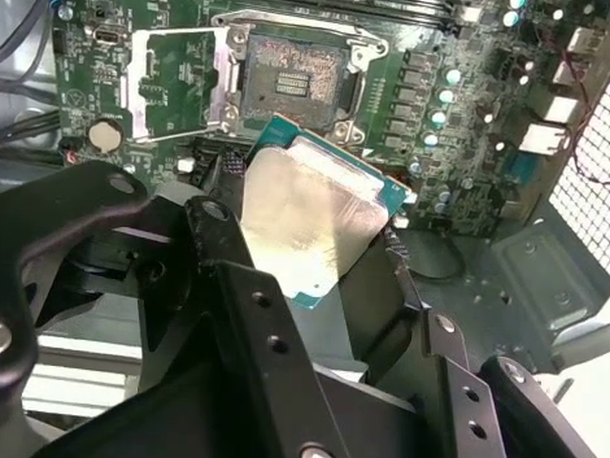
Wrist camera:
The surface at (148,204) and the surface at (526,432): distance?
89mm.

Which of these is closer to the viewer: the surface at (299,397) or the surface at (148,204)?
The surface at (299,397).

how far away is the surface at (541,301) from the surface at (304,196)
192mm.

